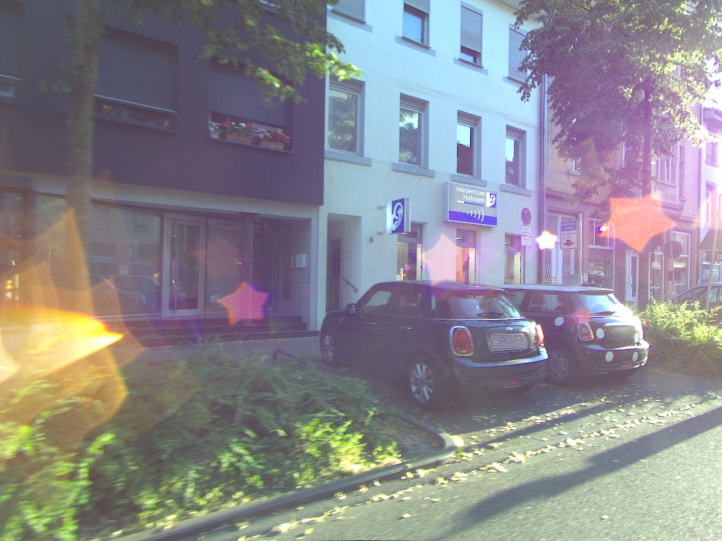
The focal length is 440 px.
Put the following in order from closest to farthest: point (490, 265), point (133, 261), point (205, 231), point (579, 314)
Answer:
point (579, 314) < point (133, 261) < point (205, 231) < point (490, 265)

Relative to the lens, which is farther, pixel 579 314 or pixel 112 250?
pixel 112 250

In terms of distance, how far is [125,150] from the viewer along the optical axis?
864 centimetres

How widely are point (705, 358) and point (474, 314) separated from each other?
508 cm

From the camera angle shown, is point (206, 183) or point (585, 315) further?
point (206, 183)

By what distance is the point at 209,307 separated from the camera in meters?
11.2

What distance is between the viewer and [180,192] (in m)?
9.32

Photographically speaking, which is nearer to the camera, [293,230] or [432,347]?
[432,347]

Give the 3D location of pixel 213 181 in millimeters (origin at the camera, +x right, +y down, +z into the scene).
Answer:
(-3137, -1814, 9512)

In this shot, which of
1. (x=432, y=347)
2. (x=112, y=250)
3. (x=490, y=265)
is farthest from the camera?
(x=490, y=265)

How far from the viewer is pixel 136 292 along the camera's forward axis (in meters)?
9.83

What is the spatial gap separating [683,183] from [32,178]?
82.1ft

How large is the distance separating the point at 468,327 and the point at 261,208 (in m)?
6.57

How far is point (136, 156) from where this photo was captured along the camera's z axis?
872 cm

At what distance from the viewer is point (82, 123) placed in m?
3.74

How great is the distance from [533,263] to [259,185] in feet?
32.2

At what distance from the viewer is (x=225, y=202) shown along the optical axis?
9.77m

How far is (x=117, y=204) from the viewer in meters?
9.23

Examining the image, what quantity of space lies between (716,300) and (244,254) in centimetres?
1165

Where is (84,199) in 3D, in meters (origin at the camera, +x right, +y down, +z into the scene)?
(-2.27, -0.56, 3.69)

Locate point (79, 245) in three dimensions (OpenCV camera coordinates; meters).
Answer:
(-2.35, -0.20, 3.76)

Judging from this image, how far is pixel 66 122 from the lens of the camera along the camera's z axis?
3687 millimetres

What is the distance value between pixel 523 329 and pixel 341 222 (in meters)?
7.76
